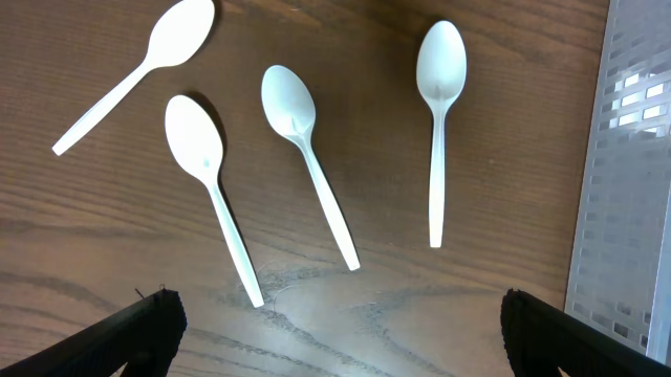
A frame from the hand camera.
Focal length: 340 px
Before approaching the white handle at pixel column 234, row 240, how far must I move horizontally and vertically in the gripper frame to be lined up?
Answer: 8.0 centimetres left, then 7.8 centimetres down.
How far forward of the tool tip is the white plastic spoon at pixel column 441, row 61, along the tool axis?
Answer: About 19.8 centimetres.
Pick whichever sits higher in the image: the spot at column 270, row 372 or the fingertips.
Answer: The fingertips.
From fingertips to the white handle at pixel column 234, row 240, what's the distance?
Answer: About 18.4 centimetres.
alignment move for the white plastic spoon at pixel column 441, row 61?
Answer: 7.7 centimetres right, then 4.7 centimetres up.
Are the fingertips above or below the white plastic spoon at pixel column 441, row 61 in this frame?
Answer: Below.
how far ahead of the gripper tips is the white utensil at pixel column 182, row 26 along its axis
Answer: About 21.0 centimetres.
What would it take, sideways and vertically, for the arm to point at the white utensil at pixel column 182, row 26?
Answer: 11.6 centimetres left, then 7.0 centimetres up.
